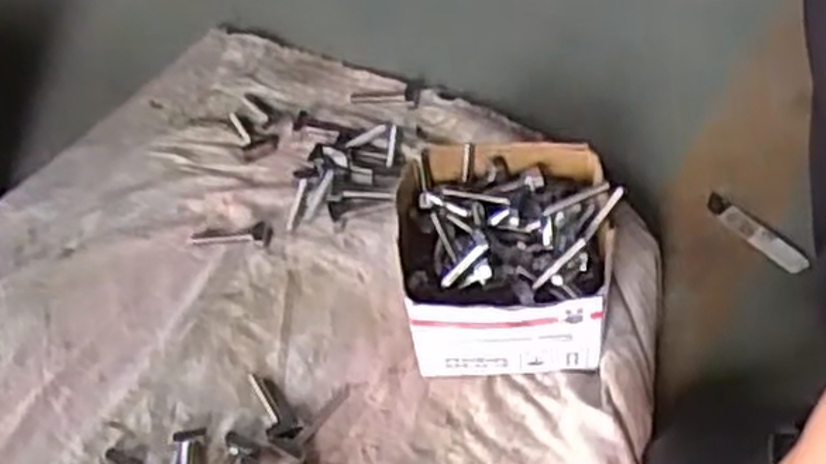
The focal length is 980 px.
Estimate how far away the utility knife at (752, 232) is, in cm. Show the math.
Edges: (707, 198), (808, 270)
Actual span parallel to the image plane ≈ 9.7 cm
Apparent span = √((808 − 707)² + (270 − 198)²) = 124 px
Distance = focal length × actual span / apparent span = 980 × 9.7 / 124 = 76.7 cm
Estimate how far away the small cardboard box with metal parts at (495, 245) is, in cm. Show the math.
Edges: (513, 142), (512, 375)
Actual span parallel to the image plane ≈ 16.6 cm
Apparent span = √((513 − 512)² + (375 − 142)²) = 233 px
Distance = focal length × actual span / apparent span = 980 × 16.6 / 233 = 69.8 cm
